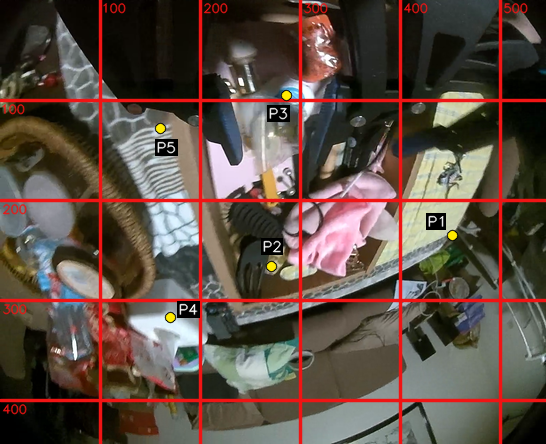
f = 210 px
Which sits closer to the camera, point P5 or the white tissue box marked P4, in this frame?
I'd say point P5.
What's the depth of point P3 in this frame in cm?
It's 14.7 centimeters away.
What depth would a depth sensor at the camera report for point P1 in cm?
120.6 centimeters or so.
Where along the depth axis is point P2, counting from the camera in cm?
29.7 centimeters, roughly.
